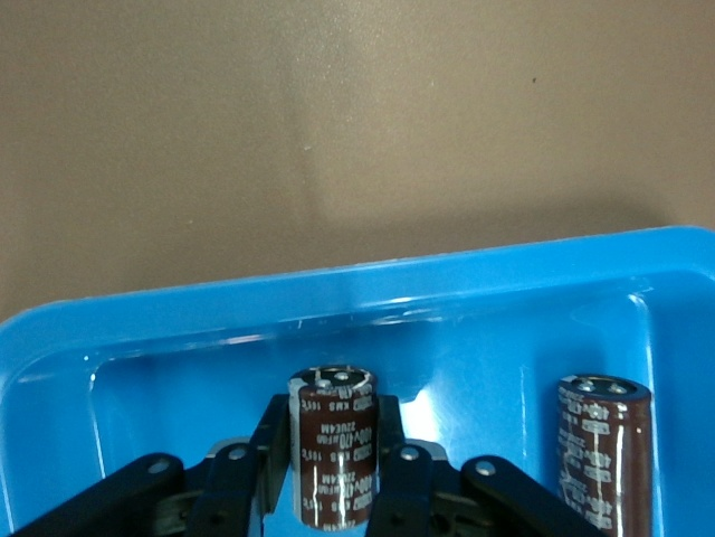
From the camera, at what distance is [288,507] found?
0.163 metres

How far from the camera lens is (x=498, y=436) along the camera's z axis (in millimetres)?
169

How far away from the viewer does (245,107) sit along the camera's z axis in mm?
155

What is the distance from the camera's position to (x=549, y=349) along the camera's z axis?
16.8cm

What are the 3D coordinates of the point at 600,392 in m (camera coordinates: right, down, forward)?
(0.084, 0.042, 0.151)

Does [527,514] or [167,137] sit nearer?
[527,514]

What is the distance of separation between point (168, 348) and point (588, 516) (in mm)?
159

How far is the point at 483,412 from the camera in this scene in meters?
0.167

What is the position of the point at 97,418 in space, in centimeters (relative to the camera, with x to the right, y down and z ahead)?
(-9.5, 5.2, 15.4)

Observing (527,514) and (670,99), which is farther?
(670,99)

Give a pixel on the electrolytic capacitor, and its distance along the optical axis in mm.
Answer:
(333, 452), 135 mm

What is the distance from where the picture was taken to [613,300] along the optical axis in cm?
16.8

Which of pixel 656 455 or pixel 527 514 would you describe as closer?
pixel 527 514

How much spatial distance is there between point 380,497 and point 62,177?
0.149 metres

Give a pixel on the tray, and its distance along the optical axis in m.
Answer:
[335,280], 0.125 m

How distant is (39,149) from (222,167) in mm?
63

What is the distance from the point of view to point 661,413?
17.2 centimetres

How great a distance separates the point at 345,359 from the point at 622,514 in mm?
108

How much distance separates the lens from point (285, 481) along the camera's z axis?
16.2cm
